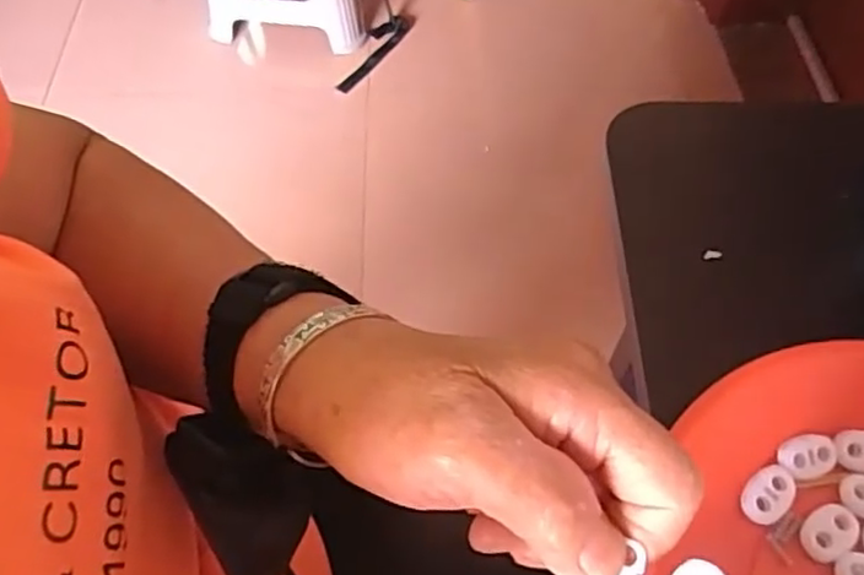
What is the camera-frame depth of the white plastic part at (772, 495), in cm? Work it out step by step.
Edge pixels: (770, 464), (770, 527)
Actual size across the view ≈ 2.3 cm
Apparent size = 527 - 464 = 63 px
Focal length ≈ 760 px
Depth = focal length · actual size / apparent size = 760 · 2.3 / 63 = 27.7 cm
